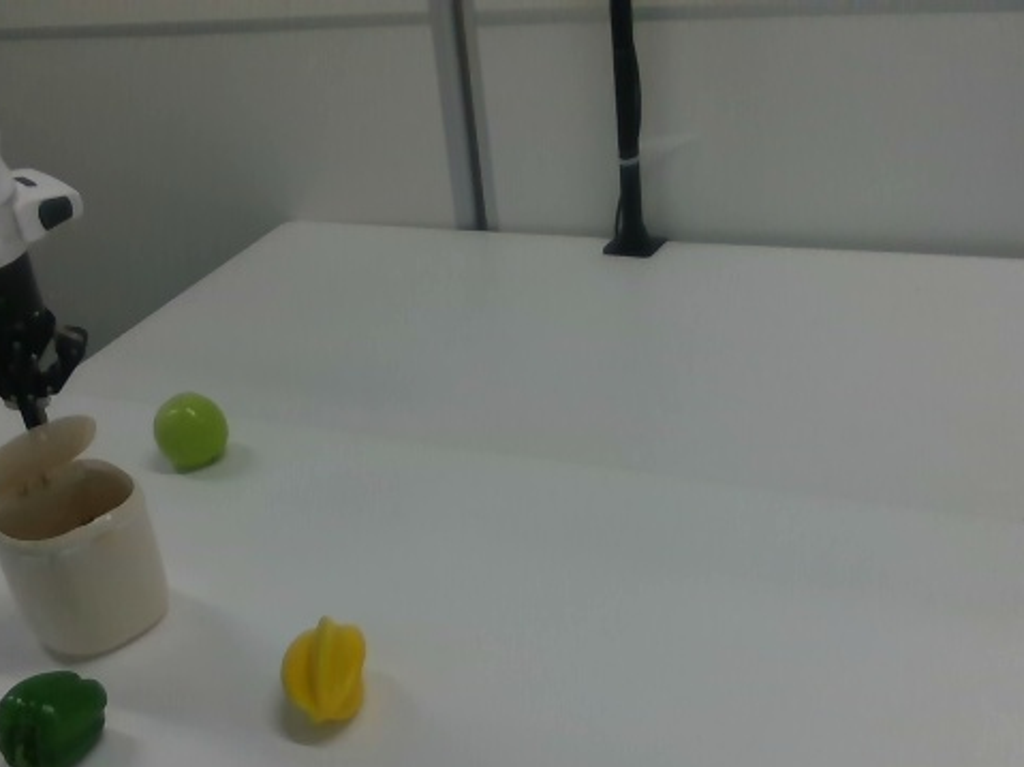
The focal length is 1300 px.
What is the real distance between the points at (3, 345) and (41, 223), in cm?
11.5
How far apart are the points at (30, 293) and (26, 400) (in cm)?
11.5
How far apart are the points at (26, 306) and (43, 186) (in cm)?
9.6
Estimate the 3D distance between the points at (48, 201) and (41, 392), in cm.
17.5
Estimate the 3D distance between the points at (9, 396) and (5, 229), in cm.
17.3
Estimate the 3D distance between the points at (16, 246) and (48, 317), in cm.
8.7
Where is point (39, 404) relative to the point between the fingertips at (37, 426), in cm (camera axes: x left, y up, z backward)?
-1.0, 1.7, 2.5
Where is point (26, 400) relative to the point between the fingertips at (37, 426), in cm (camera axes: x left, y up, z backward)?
0.0, 2.0, 2.9
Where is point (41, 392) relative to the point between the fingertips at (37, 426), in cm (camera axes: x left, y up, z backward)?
-1.5, 2.7, 3.4
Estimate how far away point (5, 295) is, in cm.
102.5
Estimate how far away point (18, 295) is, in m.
1.034
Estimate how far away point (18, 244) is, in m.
1.009
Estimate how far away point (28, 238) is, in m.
1.016
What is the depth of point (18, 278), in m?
1.028
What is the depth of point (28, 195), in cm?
101.2
